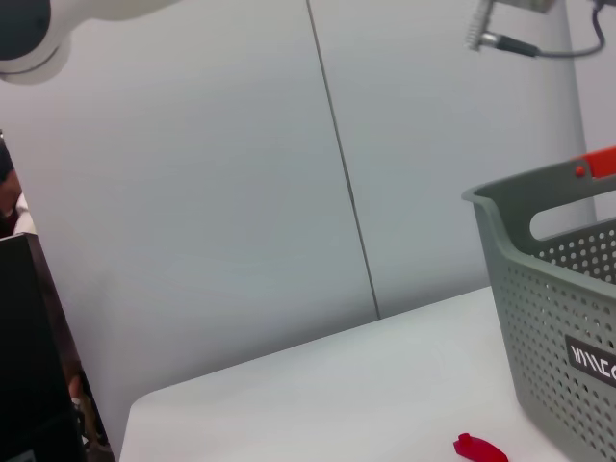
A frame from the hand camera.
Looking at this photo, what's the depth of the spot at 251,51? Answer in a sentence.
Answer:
From the viewpoint of this photo, the spot at 251,51 is 74.7 centimeters away.
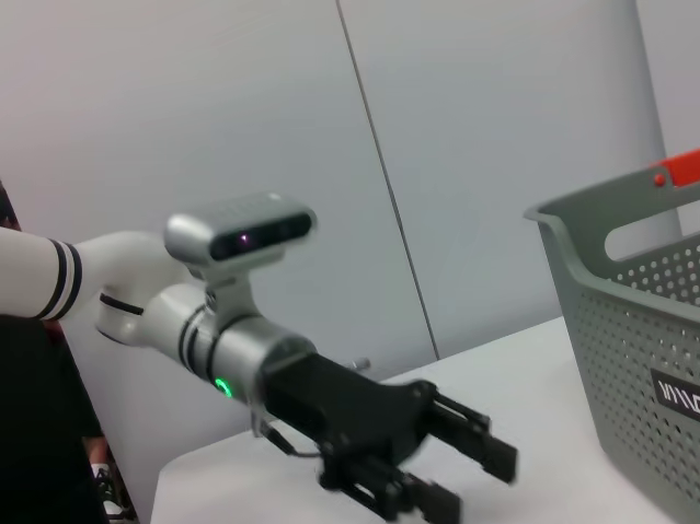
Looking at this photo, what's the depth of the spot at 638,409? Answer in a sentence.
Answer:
From the viewpoint of this photo, the spot at 638,409 is 40.0 centimeters away.
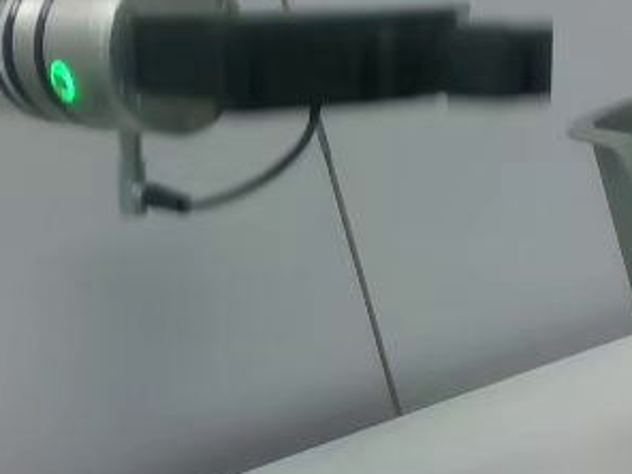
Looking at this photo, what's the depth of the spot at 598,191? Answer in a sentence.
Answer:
From the viewpoint of this photo, the spot at 598,191 is 85.7 centimeters away.
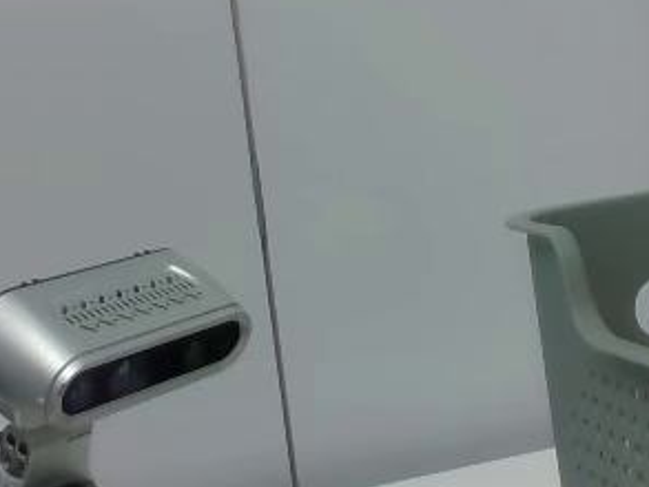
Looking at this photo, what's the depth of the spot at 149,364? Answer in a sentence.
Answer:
From the viewpoint of this photo, the spot at 149,364 is 44.6 centimeters away.
